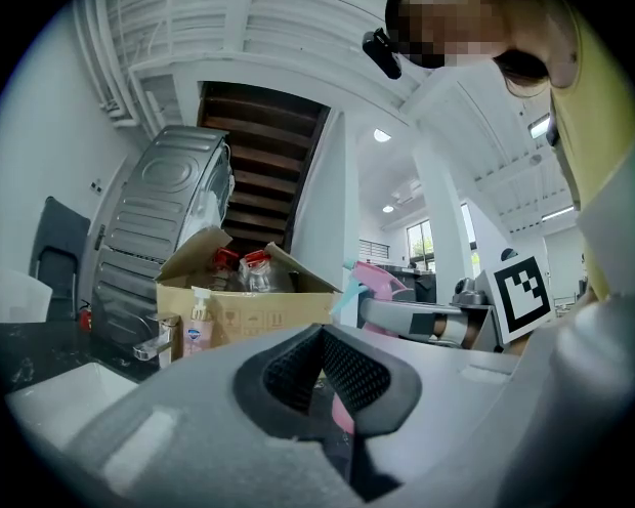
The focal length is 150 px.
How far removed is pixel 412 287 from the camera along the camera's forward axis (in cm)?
103.6

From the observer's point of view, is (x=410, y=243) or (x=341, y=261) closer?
(x=341, y=261)

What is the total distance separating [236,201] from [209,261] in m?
1.35

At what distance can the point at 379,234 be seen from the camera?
6711mm

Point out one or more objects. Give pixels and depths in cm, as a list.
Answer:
- spray bottle (374, 279): 17.4 cm

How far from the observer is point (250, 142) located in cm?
134.7

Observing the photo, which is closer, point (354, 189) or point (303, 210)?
point (354, 189)

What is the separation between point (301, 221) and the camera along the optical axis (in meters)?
2.03

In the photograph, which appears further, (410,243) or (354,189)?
(410,243)

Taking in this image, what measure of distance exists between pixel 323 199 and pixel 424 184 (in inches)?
38.44

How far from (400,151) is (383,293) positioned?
17.502 feet

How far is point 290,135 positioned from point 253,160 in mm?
464

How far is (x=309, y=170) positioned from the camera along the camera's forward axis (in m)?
1.98

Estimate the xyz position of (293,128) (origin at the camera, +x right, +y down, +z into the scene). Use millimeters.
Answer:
(-249, -1289, 1315)

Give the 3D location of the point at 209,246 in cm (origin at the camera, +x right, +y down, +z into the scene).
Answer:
(-41.2, -2.8, 52.1)

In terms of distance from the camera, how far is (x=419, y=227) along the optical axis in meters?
6.60

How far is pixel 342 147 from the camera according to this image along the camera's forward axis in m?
1.02

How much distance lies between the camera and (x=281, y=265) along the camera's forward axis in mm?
700
